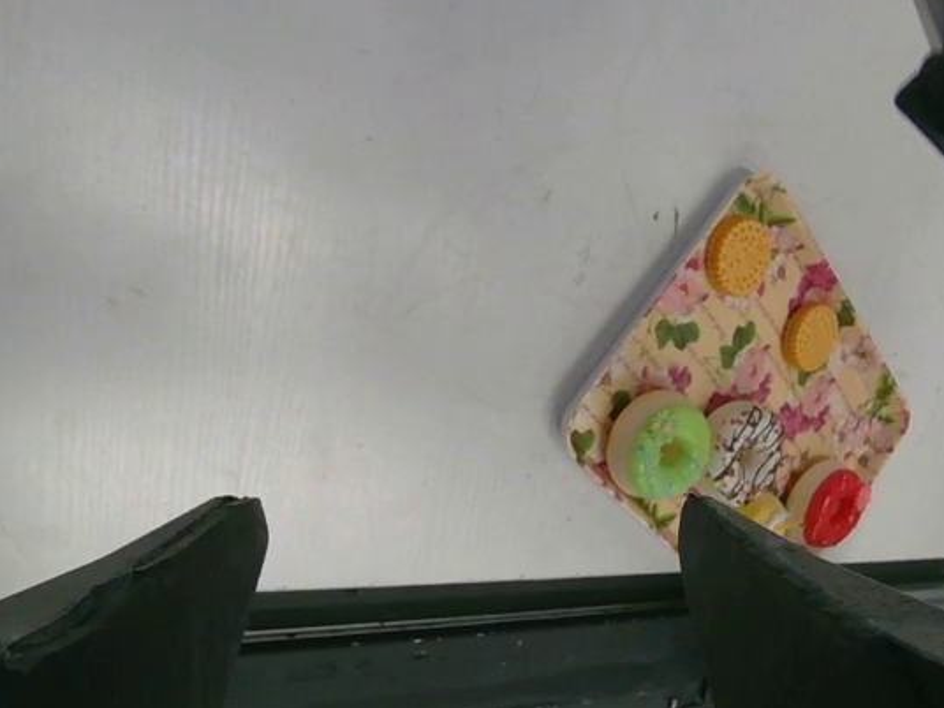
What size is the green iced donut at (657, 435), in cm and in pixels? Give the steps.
Actual size: about 6.6 cm
Edge pixels: (659, 391), (659, 499)
Apparent size = 499 - 391 = 108 px
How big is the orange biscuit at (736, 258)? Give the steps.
Actual size: about 4.7 cm
Edge pixels: (728, 295), (747, 218)
Apparent size = sqrt((747 - 728)^2 + (295 - 218)^2) = 79 px
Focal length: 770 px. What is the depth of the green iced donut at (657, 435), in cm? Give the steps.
Depth = focal length * actual size / apparent size = 770 * 6.6 / 108 = 47.1 cm
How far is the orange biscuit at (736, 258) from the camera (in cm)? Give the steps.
Depth = focal length * actual size / apparent size = 770 * 4.7 / 79 = 45.8 cm
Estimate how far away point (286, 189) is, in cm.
34.2
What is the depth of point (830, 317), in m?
0.53
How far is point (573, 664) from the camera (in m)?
0.53
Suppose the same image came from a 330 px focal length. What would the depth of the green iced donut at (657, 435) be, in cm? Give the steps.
Depth = focal length * actual size / apparent size = 330 * 6.6 / 108 = 20.2 cm
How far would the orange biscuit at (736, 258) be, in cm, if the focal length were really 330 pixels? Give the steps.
Depth = focal length * actual size / apparent size = 330 * 4.7 / 79 = 19.6 cm
